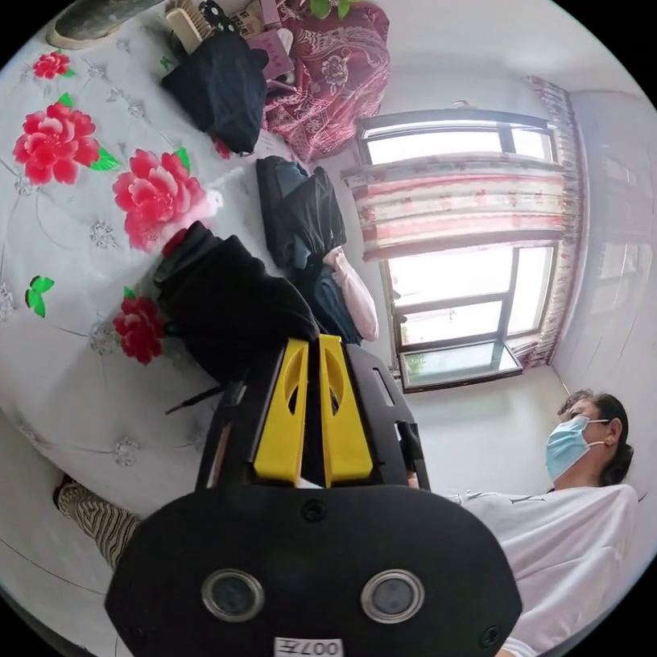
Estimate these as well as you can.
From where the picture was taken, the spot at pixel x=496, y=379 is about 2165 millimetres away.
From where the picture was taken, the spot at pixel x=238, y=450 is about 62 millimetres away.
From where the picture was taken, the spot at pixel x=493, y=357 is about 2407 millimetres away.
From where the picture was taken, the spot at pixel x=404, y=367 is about 2437 millimetres away.
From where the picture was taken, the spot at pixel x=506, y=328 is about 2264 millimetres away.
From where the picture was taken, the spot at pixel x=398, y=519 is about 42 millimetres away.
